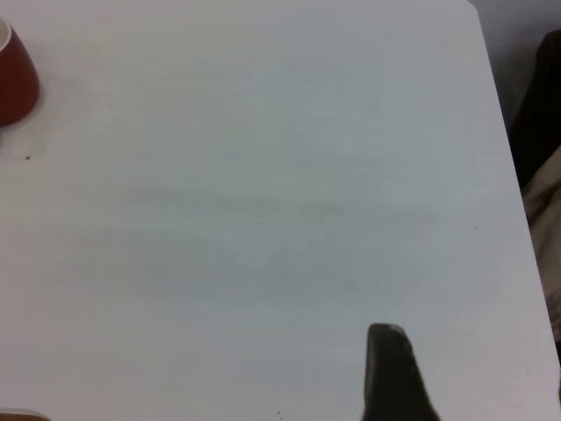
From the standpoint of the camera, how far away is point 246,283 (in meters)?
0.493

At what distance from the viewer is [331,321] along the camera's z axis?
48.2 cm

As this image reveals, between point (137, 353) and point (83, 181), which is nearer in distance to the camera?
point (137, 353)

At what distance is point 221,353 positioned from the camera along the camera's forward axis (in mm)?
461

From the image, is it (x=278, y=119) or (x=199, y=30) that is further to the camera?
(x=199, y=30)

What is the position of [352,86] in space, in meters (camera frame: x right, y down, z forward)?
(0.089, -0.149, 0.620)

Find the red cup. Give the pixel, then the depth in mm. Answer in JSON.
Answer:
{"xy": [13, 78], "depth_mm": 519}

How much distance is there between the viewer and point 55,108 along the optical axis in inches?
22.56

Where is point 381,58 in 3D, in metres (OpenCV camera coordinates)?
(0.127, -0.189, 0.645)

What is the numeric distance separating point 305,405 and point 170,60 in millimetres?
407

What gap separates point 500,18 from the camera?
0.805m

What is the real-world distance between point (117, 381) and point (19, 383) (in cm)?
7.8

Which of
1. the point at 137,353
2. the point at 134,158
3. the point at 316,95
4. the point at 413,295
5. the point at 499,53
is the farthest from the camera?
the point at 499,53

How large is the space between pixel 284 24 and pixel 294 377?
0.425m

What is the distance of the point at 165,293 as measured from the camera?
1.584 ft

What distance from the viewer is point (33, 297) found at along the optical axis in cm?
47.2

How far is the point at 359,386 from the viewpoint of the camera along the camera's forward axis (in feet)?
1.497

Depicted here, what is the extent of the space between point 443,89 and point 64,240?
44.8 cm
